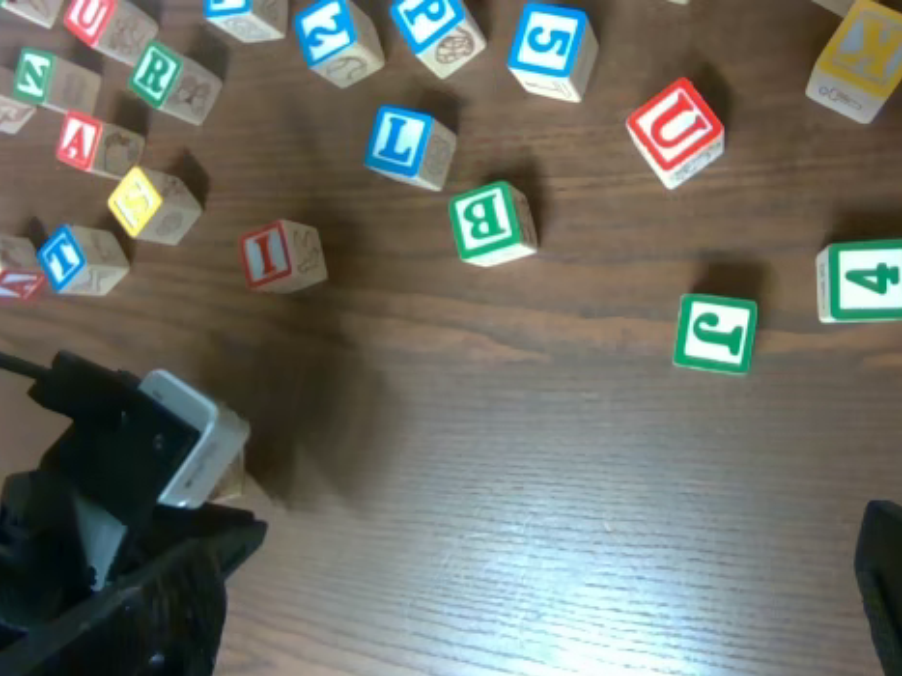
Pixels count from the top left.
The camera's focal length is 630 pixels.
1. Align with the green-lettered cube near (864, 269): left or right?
Right
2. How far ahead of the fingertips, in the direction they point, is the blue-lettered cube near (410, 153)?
23.5 cm
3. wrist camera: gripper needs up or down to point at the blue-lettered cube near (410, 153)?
Up
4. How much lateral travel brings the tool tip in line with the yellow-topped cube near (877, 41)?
13.6 cm to the right
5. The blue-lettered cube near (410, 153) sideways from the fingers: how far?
5.2 cm to the left
